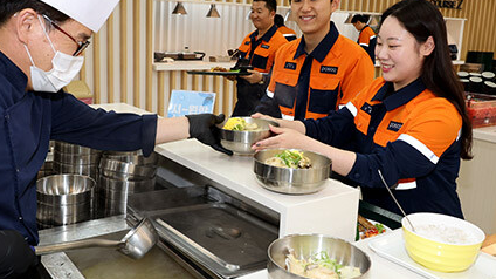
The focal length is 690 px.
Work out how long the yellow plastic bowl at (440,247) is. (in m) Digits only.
0.172
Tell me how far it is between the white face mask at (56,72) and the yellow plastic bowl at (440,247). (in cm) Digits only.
97.8
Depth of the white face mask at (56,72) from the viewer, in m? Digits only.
1.684
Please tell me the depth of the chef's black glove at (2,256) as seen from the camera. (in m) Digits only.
1.460
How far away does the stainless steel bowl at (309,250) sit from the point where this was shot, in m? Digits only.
1.535
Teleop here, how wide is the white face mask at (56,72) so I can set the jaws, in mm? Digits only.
145
